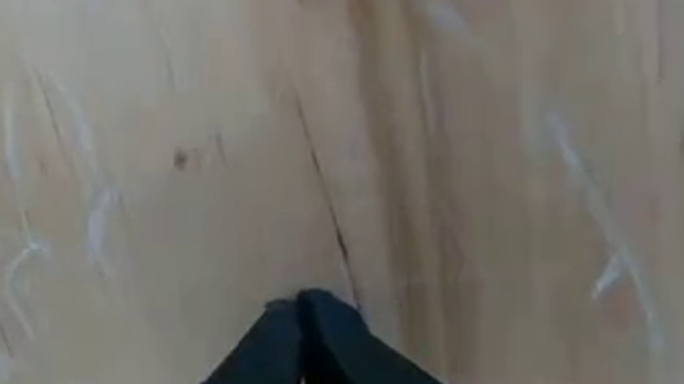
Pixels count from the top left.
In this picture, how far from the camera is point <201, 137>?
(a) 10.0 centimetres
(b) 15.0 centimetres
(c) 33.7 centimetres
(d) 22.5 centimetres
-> (a) 10.0 centimetres
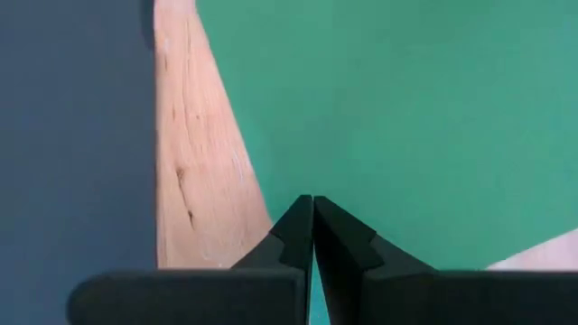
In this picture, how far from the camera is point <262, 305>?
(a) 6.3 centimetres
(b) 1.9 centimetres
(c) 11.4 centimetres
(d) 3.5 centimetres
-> (d) 3.5 centimetres
